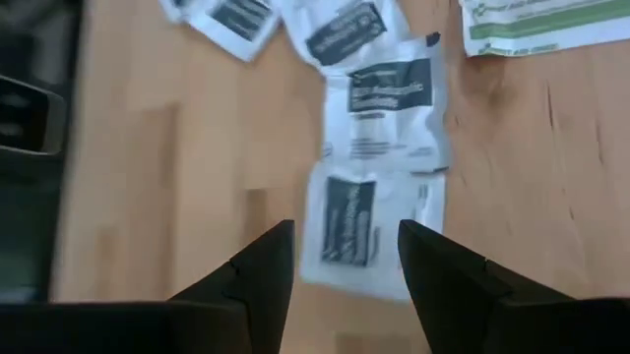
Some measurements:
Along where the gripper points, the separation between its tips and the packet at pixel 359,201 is 2.7 cm.
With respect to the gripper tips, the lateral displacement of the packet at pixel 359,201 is 0.6 cm right.
